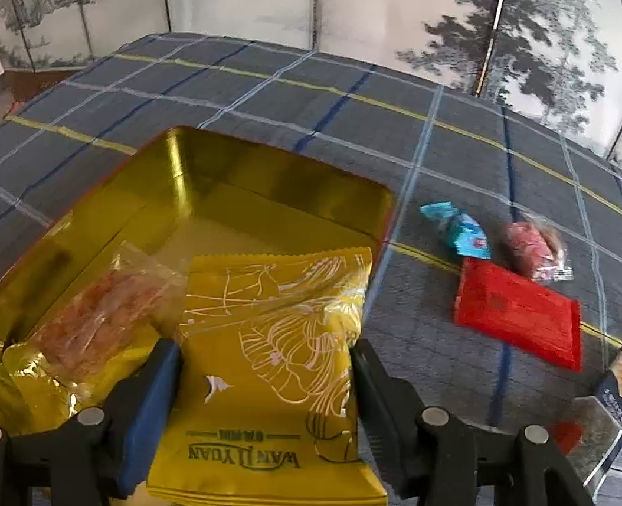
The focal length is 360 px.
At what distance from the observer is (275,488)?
82mm

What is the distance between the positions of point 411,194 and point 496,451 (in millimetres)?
252

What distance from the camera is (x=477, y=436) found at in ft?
0.240

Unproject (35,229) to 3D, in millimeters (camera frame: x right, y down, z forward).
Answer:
(-225, -19, 236)

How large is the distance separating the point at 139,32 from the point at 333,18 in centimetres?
71.5

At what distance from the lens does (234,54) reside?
1.613 ft

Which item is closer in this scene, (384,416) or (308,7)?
(384,416)

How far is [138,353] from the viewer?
6.49 inches

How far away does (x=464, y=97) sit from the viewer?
18.23 inches

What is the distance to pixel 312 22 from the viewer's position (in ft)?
2.953

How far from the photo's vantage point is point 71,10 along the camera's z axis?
1003 millimetres

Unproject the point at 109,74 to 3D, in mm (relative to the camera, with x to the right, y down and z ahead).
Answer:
(-301, -278, 445)

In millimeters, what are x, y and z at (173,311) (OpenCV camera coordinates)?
(-71, 31, 178)

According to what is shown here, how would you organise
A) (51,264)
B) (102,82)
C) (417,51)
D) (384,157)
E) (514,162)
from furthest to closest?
(417,51) → (102,82) → (514,162) → (384,157) → (51,264)

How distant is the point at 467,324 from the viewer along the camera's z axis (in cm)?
21.5

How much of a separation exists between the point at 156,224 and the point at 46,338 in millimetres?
129

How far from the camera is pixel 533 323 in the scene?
209 millimetres

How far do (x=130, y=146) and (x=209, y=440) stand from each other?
0.315 metres

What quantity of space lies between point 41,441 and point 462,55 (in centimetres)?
103.1

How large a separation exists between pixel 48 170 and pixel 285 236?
0.831ft

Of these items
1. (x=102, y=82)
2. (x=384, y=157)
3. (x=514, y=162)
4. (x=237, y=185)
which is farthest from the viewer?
(x=102, y=82)

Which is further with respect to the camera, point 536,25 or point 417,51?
point 417,51

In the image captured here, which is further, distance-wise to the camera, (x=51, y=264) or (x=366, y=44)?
(x=366, y=44)
